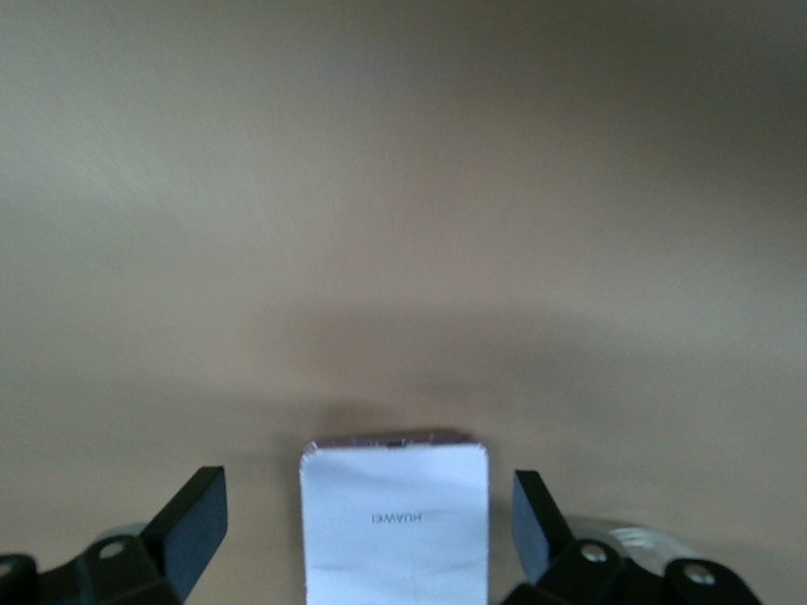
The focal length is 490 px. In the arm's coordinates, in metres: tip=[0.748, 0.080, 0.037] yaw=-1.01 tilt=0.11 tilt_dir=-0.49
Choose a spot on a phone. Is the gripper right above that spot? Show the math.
Phone: pixel (392, 517)
Where the gripper would land: (371, 453)
Error right in the picture: about 0.008 m
Error up in the picture: about -0.026 m
Picture right, in the arm's axes = (cos(yaw), sin(yaw)) = (cos(-1.01), sin(-1.01)) = (0.532, -0.847)
Picture up, in the arm's axes = (-sin(yaw), cos(yaw)) = (0.847, 0.532)
Move = error right * picture right + error up * picture up = 0.008 * (0.532, -0.847) + (-0.026) * (0.847, 0.532) = (-0.018, -0.021) m
New position = tip + move = (0.748, 0.080) + (-0.018, -0.021) = (0.730, 0.059) m
Length of the move = sqrt((-0.018)^2 + (-0.021)^2) = 0.028 m
Lined up (within 0.02 m)? 0.028 >= 0.02, so no
